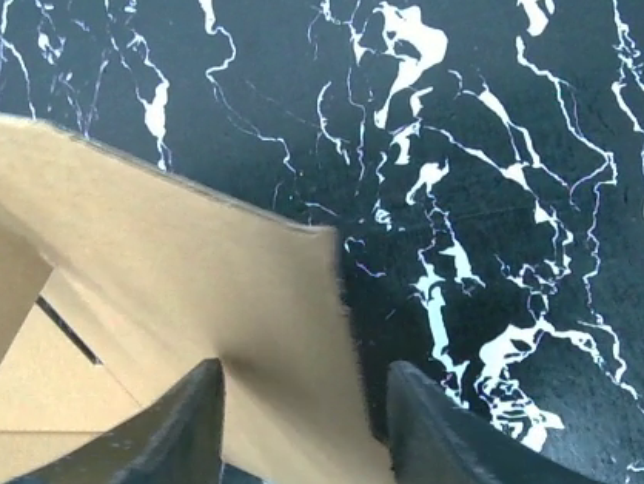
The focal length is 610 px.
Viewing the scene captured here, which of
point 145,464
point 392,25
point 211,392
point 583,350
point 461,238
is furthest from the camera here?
point 392,25

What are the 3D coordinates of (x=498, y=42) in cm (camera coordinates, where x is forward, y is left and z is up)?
(26.4, -7.4, 8.4)

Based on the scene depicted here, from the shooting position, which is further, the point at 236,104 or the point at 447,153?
the point at 236,104

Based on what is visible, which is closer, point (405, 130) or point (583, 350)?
point (583, 350)

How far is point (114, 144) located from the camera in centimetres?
30.1

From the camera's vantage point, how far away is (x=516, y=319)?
23.7 centimetres

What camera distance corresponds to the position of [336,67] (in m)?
0.280

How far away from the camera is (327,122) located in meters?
0.275

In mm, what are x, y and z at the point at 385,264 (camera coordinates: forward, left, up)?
(255, -27, -10)

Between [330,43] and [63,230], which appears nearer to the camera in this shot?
[63,230]

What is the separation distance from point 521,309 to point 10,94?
0.279 m

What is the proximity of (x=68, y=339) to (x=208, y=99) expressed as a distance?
131 mm

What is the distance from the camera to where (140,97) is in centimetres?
30.2

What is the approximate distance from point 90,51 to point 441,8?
177mm

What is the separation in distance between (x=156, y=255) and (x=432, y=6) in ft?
0.642

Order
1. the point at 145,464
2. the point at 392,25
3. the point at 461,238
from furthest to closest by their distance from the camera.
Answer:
the point at 392,25 > the point at 461,238 > the point at 145,464

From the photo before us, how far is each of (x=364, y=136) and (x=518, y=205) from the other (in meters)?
0.072

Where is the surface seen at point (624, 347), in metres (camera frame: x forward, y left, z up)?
(0.226, -0.114, -0.040)

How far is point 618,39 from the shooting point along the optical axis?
0.252 meters

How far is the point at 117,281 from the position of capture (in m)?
0.153

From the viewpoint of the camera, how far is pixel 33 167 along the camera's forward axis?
124 millimetres

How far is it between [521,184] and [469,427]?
0.169 meters

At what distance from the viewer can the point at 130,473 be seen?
7.8 centimetres
